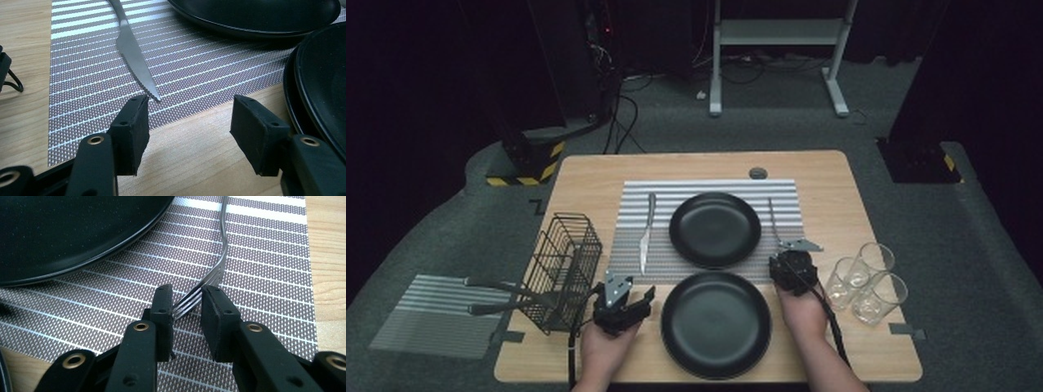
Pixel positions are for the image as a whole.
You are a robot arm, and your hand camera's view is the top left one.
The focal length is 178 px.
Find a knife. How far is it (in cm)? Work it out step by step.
Position in the image: (132, 51)
Opposite edges: (121, 56), (140, 48)
Apparent size = √((140 - 121)² + (56 - 48)²) = 21 px
Real size ≈ 2.1 cm
Distance = focal length × real size / apparent size = 178 × 2.1 / 21 = 17.8 cm
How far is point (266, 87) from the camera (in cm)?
15.7
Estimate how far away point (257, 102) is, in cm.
8.6
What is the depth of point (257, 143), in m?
0.073
